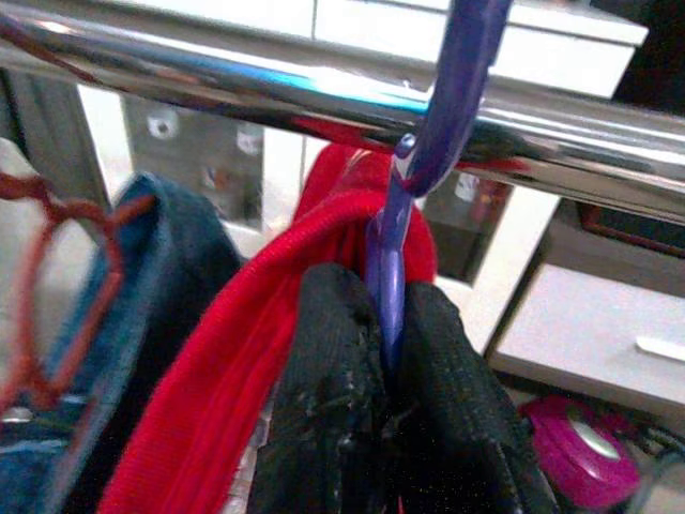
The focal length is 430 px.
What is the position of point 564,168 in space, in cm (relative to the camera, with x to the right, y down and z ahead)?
(5.2, -2.0, 10.1)

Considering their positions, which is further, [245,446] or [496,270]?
[496,270]

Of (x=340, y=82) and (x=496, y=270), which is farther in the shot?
(x=496, y=270)

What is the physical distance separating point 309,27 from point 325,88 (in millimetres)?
532

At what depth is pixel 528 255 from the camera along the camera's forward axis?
677 millimetres

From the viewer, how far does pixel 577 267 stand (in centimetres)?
66.1

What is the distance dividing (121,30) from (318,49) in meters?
0.049

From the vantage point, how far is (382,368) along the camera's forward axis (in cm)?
7.4

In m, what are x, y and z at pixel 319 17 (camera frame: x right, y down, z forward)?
(-0.030, -0.302, 0.556)

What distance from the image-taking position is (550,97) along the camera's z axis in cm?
9.8

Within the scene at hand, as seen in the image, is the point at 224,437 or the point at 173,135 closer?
the point at 224,437

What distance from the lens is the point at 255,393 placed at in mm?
120

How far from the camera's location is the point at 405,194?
0.075 meters

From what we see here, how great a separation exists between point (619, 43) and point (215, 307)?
0.576m

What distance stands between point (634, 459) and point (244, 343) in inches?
40.97

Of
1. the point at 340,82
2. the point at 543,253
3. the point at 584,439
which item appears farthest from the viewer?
the point at 584,439

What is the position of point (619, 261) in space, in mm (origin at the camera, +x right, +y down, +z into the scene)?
(409, 13, 639)

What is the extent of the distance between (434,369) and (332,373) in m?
0.016

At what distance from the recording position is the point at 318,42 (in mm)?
104

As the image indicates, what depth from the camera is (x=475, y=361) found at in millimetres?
67

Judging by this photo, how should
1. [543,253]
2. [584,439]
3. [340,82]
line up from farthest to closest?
[584,439]
[543,253]
[340,82]

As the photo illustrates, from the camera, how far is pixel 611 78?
513 mm

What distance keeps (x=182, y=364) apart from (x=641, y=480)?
107.9 centimetres
